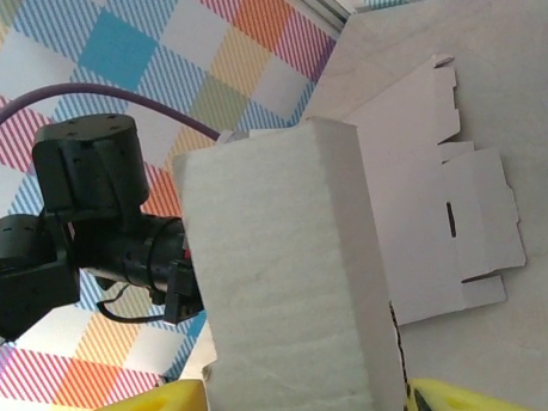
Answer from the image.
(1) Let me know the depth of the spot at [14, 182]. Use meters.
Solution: Its depth is about 0.689 meters.
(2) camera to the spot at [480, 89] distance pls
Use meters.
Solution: Its depth is about 0.513 meters.
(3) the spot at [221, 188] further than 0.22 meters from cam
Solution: No.
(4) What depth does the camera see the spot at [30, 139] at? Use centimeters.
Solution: That's 68.6 centimeters.
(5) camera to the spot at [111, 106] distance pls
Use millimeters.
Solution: Looks like 725 millimeters.
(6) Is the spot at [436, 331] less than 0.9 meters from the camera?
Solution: Yes.
